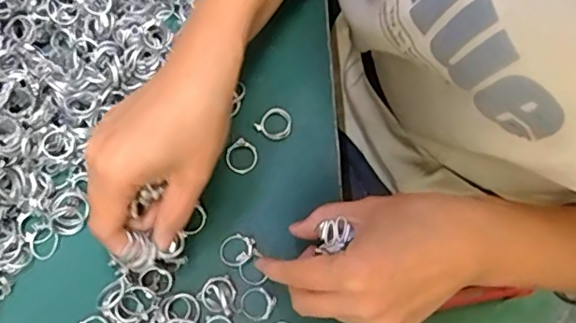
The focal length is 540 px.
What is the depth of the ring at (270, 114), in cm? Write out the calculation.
Endpoints: (264, 136), (289, 112)
Physical size ≈ 2.4 cm
Size in pixels = √((289 - 264)² + (136 - 112)²) = 35 px
Distance = focal length · physical size / size in pixels = 540 · 2.4 / 35 = 37.0 cm
